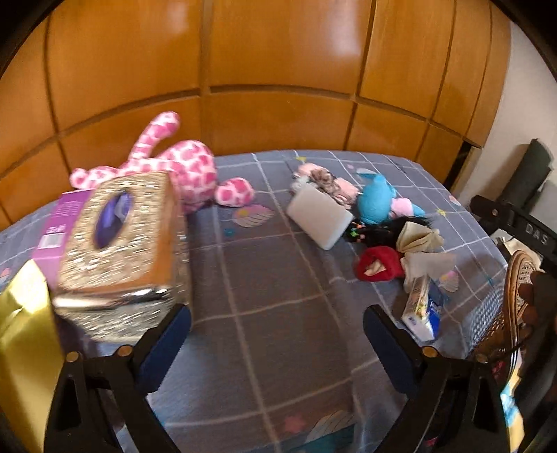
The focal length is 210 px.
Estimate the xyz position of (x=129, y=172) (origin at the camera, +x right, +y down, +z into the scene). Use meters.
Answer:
(-0.181, -0.087, 0.206)

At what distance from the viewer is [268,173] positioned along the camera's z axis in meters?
0.413

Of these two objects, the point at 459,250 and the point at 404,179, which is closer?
the point at 459,250

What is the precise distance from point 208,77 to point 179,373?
50.0 cm

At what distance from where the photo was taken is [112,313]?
116mm

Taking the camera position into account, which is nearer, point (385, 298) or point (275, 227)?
point (385, 298)

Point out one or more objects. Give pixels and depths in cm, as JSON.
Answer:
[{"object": "bed", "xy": [278, 279], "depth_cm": 25.5}, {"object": "pink spotted plush", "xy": [188, 167], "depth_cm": 23.6}, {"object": "blue plush", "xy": [377, 198], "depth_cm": 31.5}]

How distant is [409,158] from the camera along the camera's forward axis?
0.672 metres

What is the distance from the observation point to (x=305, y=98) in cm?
42.8

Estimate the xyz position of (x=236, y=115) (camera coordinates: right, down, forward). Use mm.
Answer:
(-91, -290, 418)

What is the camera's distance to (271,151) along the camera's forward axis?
48.2 cm

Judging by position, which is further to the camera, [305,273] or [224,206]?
[224,206]

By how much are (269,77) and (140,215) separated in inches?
16.33

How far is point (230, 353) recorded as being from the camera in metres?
0.186

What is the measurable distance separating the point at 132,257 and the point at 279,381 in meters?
0.168

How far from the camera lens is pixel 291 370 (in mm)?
181

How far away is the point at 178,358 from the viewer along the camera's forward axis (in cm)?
17.3

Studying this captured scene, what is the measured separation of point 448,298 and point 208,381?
34.6 cm
